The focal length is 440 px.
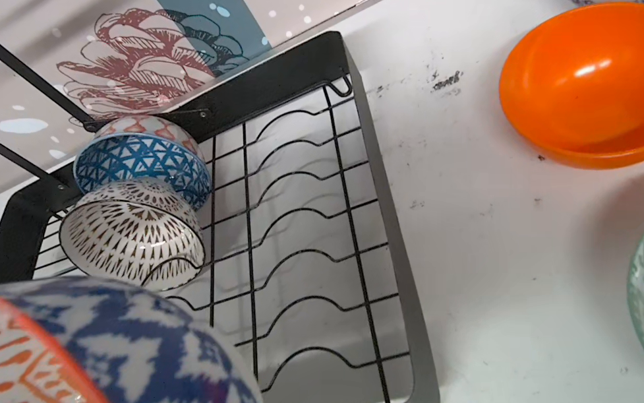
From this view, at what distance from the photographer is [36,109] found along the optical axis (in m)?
0.598

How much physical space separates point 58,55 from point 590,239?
59.4 centimetres

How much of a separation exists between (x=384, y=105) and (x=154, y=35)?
1.025ft

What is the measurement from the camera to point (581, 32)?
0.297m

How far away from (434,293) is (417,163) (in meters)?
0.104

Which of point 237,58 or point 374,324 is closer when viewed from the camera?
point 374,324

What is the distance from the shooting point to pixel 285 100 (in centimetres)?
43.3

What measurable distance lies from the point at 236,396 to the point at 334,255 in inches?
9.42

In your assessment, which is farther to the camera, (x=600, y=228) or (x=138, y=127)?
(x=138, y=127)

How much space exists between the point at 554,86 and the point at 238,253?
268 mm

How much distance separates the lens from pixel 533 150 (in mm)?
329

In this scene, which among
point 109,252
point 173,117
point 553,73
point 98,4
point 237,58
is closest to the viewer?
point 553,73

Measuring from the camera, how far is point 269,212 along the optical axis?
1.253 ft

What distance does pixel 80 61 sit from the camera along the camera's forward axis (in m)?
0.550

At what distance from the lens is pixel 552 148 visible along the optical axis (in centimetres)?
26.7

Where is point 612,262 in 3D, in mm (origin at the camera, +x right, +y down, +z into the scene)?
(178, 34, 276)

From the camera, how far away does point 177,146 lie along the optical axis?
0.376 meters

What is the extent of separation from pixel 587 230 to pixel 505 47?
0.168 m

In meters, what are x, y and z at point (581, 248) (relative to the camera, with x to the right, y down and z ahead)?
(0.165, 0.027, 0.287)

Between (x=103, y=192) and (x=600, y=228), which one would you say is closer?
(x=600, y=228)

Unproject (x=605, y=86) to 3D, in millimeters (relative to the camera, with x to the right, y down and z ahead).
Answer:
(190, -72, 297)

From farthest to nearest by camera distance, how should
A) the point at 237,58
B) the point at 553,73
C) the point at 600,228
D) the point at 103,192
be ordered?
the point at 237,58
the point at 103,192
the point at 553,73
the point at 600,228

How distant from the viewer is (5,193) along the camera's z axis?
25.50 inches
